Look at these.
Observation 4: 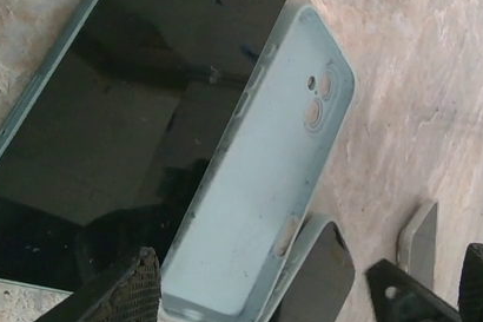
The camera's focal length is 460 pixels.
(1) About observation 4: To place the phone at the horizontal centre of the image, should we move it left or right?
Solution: right
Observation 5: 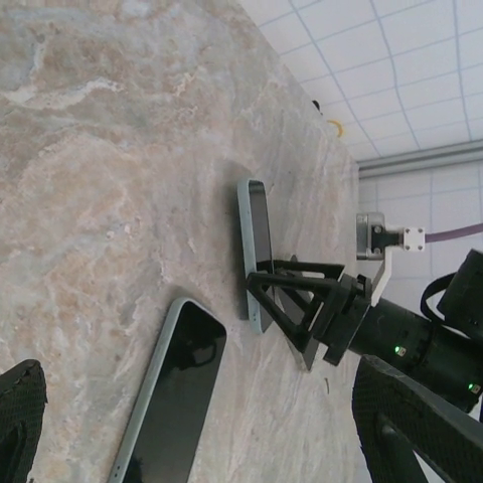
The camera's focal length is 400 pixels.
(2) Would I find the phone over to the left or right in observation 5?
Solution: left
